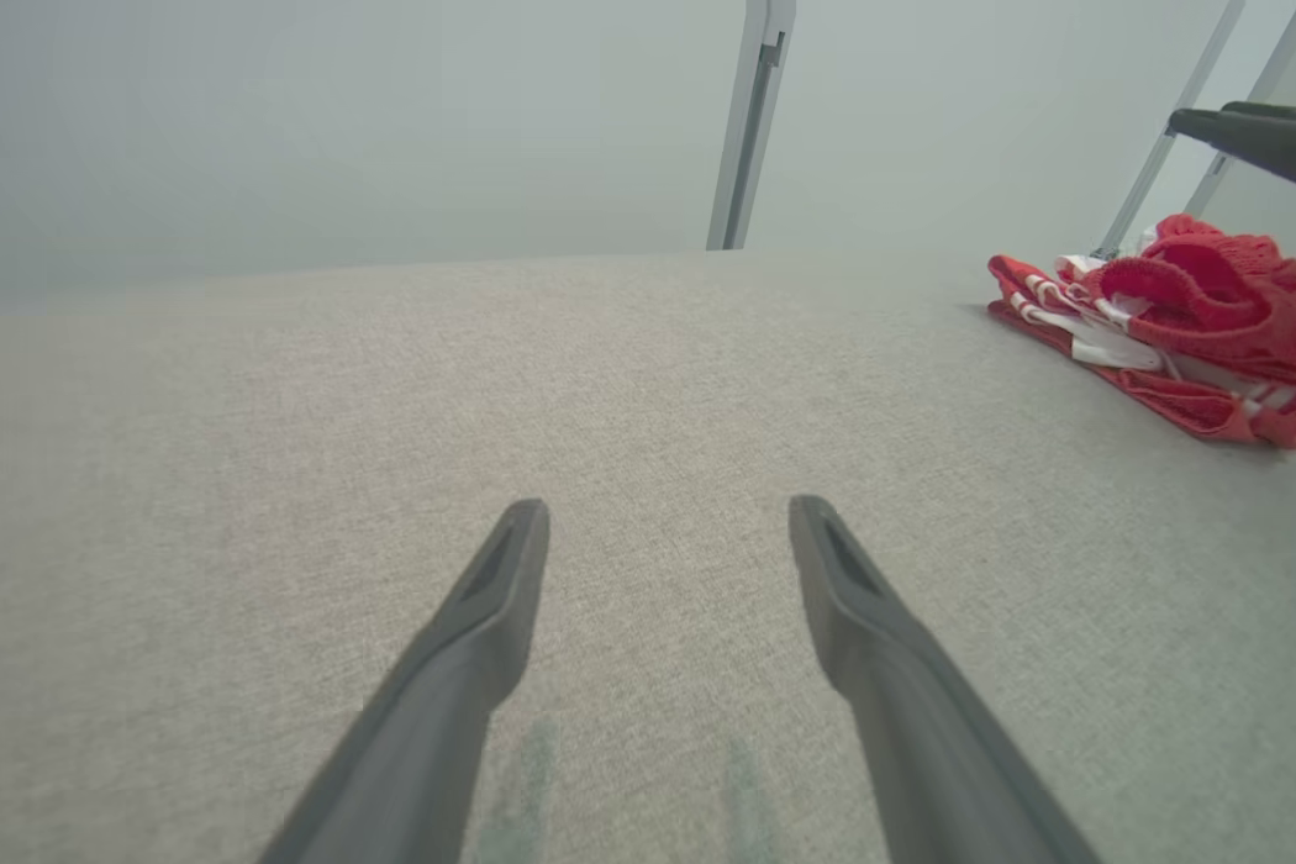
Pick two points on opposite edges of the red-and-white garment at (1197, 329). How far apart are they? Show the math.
Actual size ≈ 10.8 cm
Edge pixels: (1150, 409), (1253, 236)
Apparent size = √((1253 − 1150)² + (409 − 236)²) = 201 px
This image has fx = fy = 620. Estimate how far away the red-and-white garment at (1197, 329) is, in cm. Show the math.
Depth = focal length × actual size / apparent size = 620 × 10.8 / 201 = 33.3 cm
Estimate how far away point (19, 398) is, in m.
0.203
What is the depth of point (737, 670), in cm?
16.0
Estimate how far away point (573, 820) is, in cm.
12.8
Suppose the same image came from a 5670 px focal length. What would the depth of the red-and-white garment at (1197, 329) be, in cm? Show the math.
Depth = focal length × actual size / apparent size = 5670 × 10.8 / 201 = 304.7 cm
